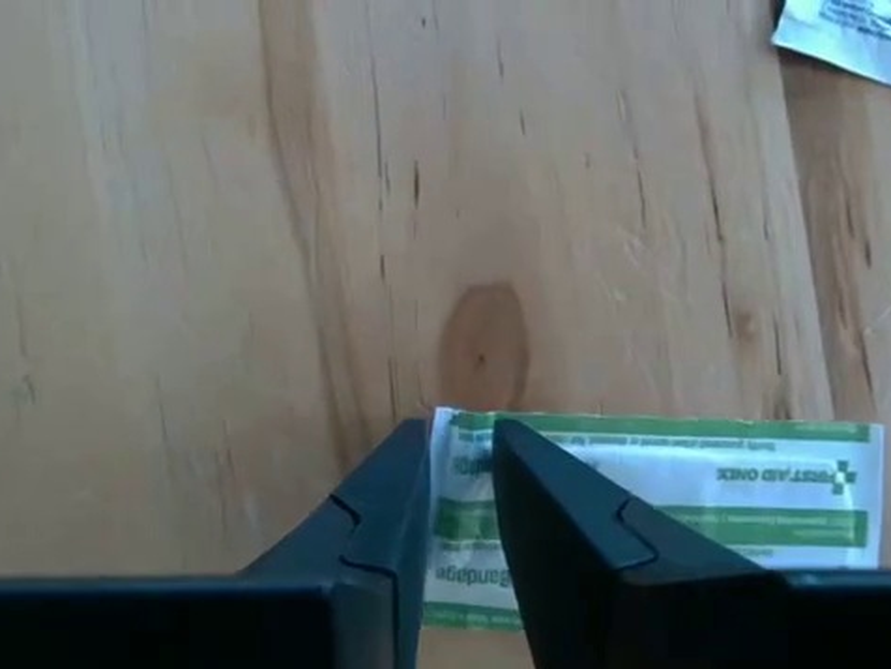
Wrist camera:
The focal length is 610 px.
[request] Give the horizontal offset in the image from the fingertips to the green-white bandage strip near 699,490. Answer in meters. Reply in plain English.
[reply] I need to move sideways to line up with the green-white bandage strip near 699,490, and the move is 0.04 m right.
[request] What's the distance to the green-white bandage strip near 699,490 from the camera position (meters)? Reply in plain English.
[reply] The green-white bandage strip near 699,490 appears at a camera distance of 0.11 m.
